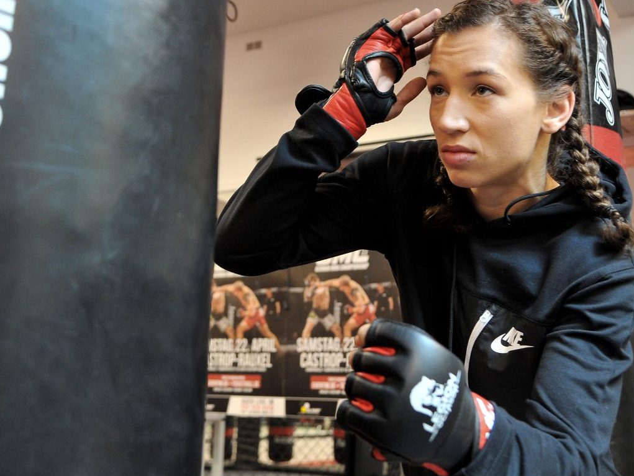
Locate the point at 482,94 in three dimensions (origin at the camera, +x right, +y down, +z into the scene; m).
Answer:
(0.22, -0.19, 0.94)

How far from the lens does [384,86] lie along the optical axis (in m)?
1.07

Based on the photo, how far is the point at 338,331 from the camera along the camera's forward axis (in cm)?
391

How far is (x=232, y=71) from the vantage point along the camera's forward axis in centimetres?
451

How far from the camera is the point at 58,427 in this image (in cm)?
47

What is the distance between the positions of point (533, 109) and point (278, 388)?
3293 millimetres

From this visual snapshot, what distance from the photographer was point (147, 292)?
0.53 metres

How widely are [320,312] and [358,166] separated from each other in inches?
114

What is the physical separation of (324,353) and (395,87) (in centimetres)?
151

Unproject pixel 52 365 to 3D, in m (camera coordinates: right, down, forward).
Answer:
(-0.18, 0.09, 0.47)

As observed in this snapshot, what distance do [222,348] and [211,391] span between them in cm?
27

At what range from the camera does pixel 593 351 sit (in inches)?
33.5

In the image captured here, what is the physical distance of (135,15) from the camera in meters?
0.54

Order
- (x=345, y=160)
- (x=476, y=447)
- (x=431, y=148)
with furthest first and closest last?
(x=345, y=160), (x=431, y=148), (x=476, y=447)

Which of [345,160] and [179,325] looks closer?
[179,325]

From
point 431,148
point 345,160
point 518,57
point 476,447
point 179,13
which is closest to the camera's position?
point 179,13

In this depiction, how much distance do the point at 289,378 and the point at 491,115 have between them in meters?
3.26

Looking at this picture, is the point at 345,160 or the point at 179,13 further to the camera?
the point at 345,160

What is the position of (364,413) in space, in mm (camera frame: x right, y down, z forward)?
(44, 162, 644)

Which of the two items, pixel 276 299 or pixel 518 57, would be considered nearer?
pixel 518 57

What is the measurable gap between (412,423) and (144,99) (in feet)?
1.18

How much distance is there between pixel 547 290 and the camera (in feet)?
3.04

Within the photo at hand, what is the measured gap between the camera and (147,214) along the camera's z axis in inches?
20.9
